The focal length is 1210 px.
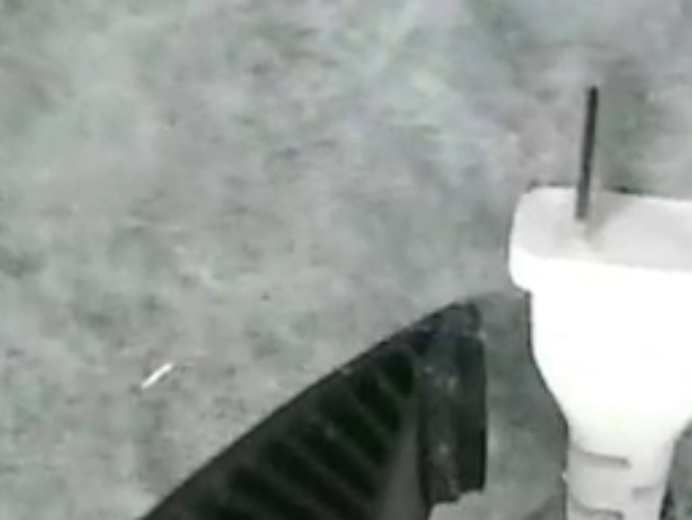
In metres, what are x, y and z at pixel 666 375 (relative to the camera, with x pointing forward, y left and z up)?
(0.113, -0.030, -0.011)

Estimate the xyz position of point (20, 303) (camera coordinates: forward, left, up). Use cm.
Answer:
(13.6, 3.3, -0.4)

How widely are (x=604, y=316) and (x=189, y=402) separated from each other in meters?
0.05

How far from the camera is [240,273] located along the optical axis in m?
0.13

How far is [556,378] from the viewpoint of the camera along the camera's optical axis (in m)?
0.12

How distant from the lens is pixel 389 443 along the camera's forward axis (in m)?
0.11

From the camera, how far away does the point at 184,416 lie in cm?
14.0

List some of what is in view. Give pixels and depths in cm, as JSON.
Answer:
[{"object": "plug", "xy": [639, 297], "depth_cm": 11.0}]

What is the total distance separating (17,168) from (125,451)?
35mm

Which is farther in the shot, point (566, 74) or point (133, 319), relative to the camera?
point (133, 319)

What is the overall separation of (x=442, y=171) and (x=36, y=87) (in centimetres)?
3.9

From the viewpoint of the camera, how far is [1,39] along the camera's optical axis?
120 mm

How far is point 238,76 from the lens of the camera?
0.12 meters

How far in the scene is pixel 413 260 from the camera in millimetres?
123

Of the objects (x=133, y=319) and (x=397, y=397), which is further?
(x=133, y=319)

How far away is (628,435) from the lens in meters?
0.12

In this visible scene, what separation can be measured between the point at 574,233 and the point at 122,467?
2.42 inches
